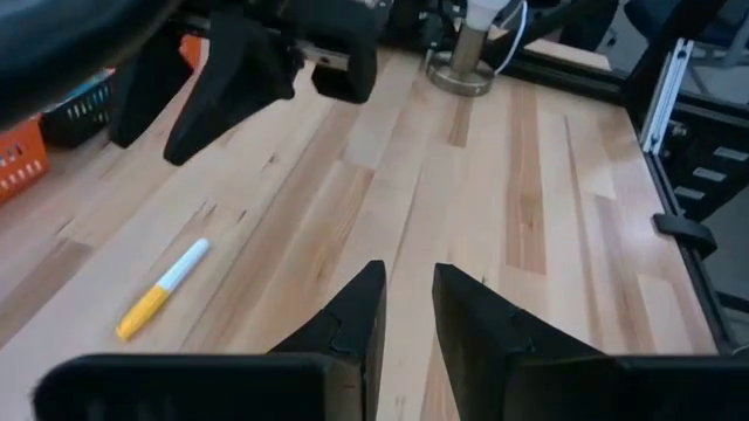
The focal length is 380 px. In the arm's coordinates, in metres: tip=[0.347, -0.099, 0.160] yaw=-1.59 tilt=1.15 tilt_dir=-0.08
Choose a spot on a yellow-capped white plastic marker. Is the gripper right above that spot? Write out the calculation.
Yellow-capped white plastic marker: pixel (152, 299)
Where the gripper would land: below the image
Gap right in the image ≈ -0.149 m
Gap up in the image ≈ 0.079 m
Image right, in the arm's axes = (cos(yaw), sin(yaw)) = (cos(-1.59), sin(-1.59)) = (-0.019, -1.000)
Image up, in the arm's axes = (-sin(yaw), cos(yaw)) = (1.000, -0.019)
Move = gap right × image right + gap up × image up = -0.149 × (-0.019, -1.000) + 0.079 × (1.000, -0.019) = (0.082, 0.147) m
New position = tip + move = (0.347, -0.099) + (0.082, 0.147) = (0.429, 0.048) m
Distance to move = √(0.082² + 0.147²) = 0.168 m
Lined up (within 0.02 m)? 0.168 ≥ 0.02, so no
